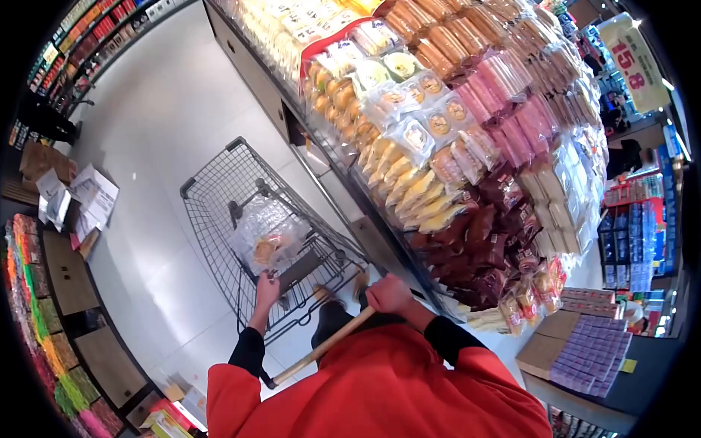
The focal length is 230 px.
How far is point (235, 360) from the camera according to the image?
404 mm

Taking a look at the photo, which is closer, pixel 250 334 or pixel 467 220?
pixel 250 334

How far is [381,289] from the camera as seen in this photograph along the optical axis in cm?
57.8

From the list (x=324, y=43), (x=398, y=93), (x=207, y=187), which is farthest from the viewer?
(x=207, y=187)

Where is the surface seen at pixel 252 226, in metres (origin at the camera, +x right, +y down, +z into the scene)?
(-0.478, 0.037, 1.046)

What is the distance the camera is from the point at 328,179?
1.558 meters

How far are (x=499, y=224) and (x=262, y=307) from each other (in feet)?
2.218

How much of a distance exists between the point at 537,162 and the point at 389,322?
585 millimetres

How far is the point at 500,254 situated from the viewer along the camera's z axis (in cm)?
48.5

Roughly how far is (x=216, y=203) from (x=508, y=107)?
1.229 m

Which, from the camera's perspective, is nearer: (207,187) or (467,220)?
(467,220)

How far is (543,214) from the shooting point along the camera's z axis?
0.445 m

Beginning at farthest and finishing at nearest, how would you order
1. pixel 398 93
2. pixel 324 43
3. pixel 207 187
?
pixel 207 187 > pixel 324 43 > pixel 398 93

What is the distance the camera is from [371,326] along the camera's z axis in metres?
0.582

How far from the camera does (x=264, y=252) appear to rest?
37.73 inches

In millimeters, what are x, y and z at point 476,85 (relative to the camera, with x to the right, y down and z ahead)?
(309, -327, 427)

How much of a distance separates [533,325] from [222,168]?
139.2 centimetres

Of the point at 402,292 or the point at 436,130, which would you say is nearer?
the point at 436,130

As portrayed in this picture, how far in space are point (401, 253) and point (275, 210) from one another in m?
0.618

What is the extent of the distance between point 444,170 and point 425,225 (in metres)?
0.154

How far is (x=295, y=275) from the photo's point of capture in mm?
802

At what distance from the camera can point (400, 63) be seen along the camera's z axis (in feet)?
1.644

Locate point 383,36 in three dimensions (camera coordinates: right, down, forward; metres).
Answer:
(0.090, -0.488, 0.462)
